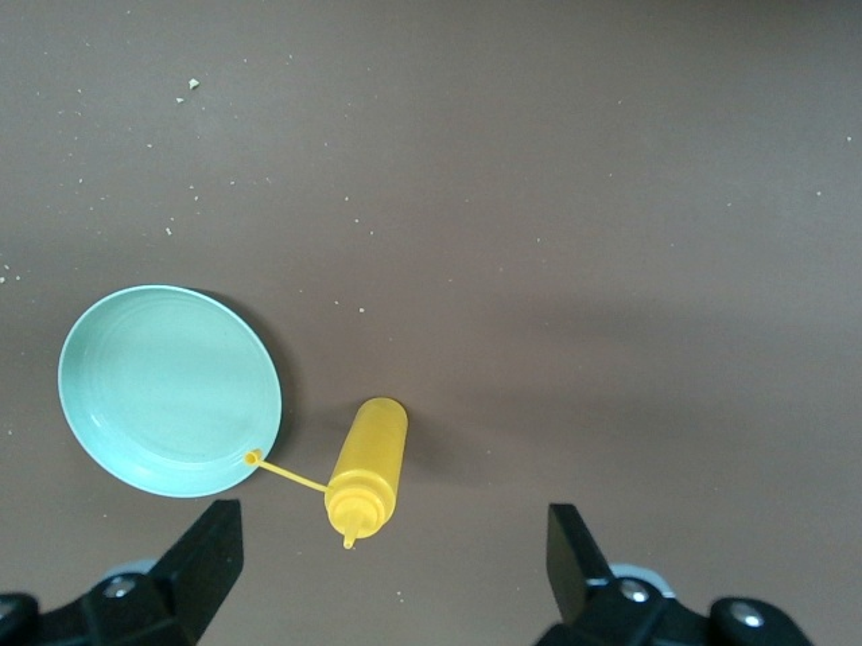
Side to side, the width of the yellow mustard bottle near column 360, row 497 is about 0.05 m.
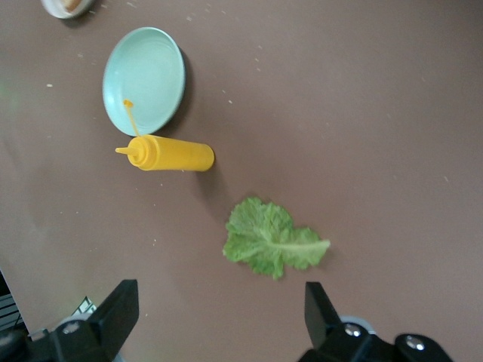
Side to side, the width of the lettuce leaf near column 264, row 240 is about 0.11 m.
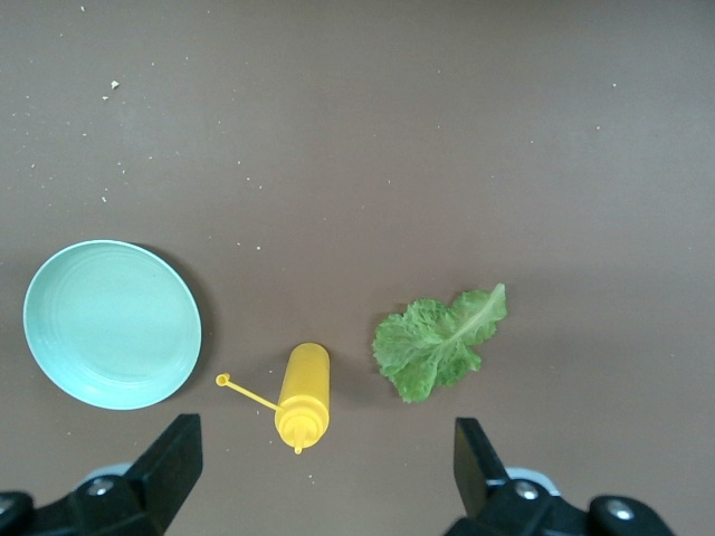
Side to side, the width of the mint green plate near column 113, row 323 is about 0.20 m.
